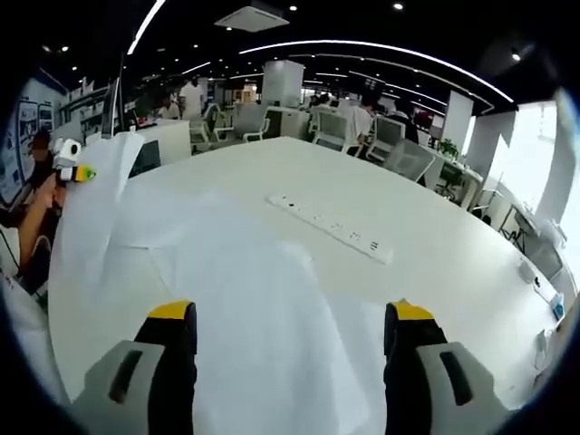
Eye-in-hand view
Query: What is the distance between the camera and the large white table @ (442, 203)? I need it in centimeters. Return JSON.
Result: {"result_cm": 57.4}
Query: Distance of the large white table @ (442, 203) relative to the long white power strip @ (331, 228)? I need it in centimeters. Return JSON.
Result: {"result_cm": 56.3}
Query: Estimate the camera's range to the point at (299, 316). I need it in centimeters. Return JSON.
Result: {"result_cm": 21.6}
Query: Distance, the point at (411, 299) to the point at (445, 178)? I need it in centimeters. Return JSON.
Result: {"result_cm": 406.2}
Query: Judging from the image, how far is the point at (299, 316) from the point at (360, 124)? I need it in centimeters. Return JSON.
Result: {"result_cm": 225.6}
Query: Work out how far the long white power strip @ (331, 228) is from the camera's viewpoint. I need it in centimeters. Return JSON.
Result: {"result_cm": 37.1}
Query: Work out how far the point at (271, 69) is from the camera's viewpoint. I need it in centimeters. Return JSON.
Result: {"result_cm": 514.2}
